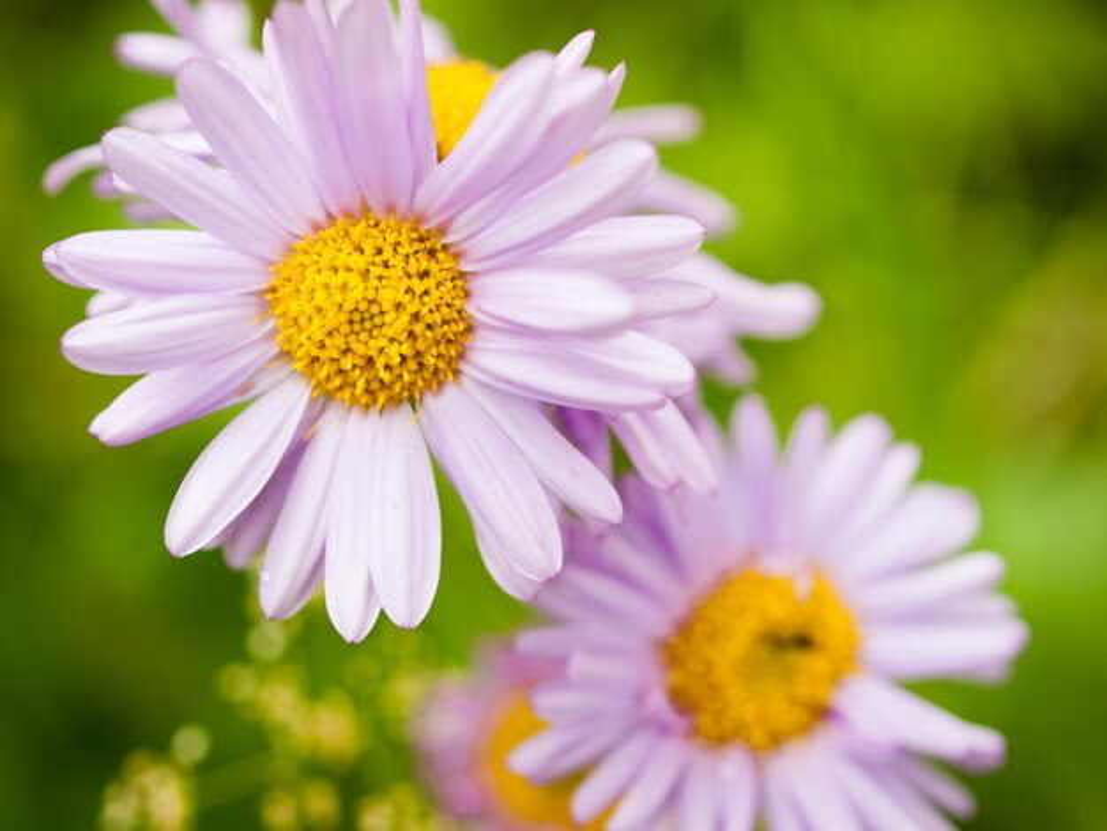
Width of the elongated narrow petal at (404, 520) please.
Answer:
Best guess: 0.5 centimeters.
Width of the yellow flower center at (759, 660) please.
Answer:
Best guess: 1.4 centimeters.
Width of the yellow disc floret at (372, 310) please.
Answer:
Best guess: 1.5 centimeters.
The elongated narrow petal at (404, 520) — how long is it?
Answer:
Around 1.5 centimeters, longest side.
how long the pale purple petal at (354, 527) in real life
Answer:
1.6 centimeters or so.
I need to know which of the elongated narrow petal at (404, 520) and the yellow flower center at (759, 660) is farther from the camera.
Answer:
The yellow flower center is the more distant one.
